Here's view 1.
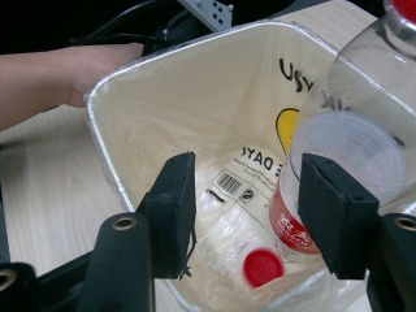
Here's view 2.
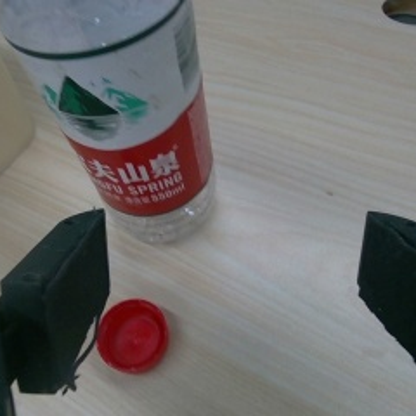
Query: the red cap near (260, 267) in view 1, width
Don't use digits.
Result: Three centimetres
